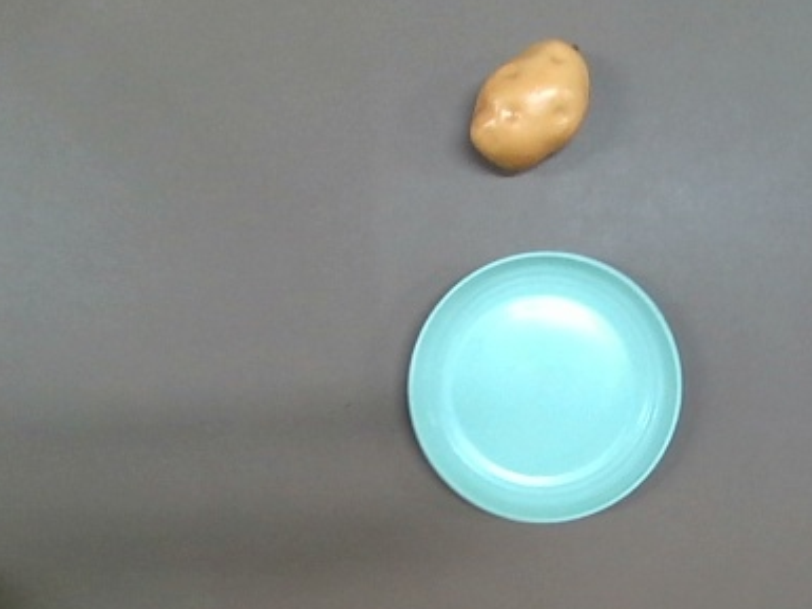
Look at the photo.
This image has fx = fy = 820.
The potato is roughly 8.8 cm across.
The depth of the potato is 52.8 cm.
